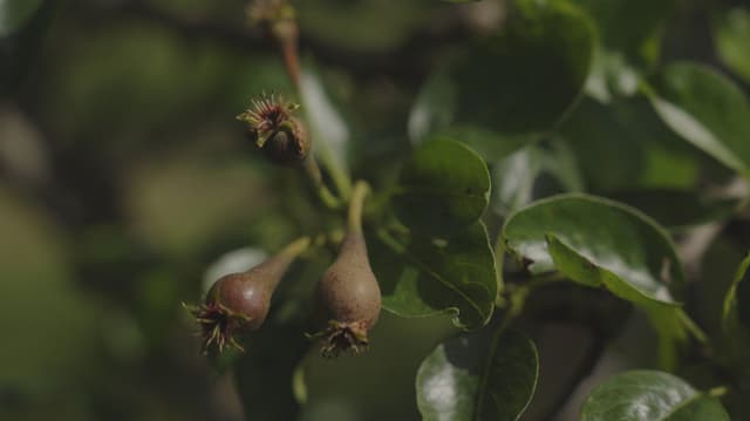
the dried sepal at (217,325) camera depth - 35.1 cm.
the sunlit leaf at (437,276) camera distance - 37.1 cm.
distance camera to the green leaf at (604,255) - 38.3 cm.
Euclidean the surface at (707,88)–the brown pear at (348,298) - 13.9 cm.
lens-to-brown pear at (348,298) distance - 34.2 cm.
